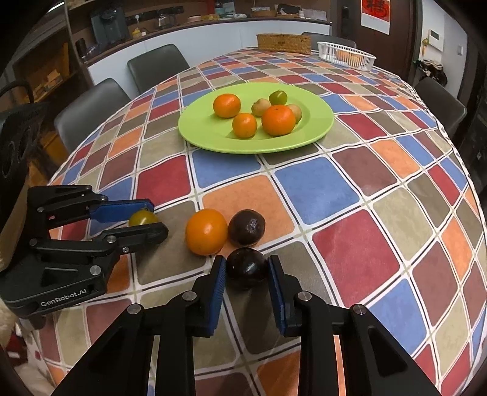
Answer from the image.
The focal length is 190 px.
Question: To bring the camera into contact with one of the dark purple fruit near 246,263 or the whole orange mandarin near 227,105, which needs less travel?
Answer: The dark purple fruit

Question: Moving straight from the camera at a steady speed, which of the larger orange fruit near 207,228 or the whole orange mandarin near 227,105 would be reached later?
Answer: The whole orange mandarin

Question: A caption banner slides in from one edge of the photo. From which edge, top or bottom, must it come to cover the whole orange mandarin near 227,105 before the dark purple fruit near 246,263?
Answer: Top

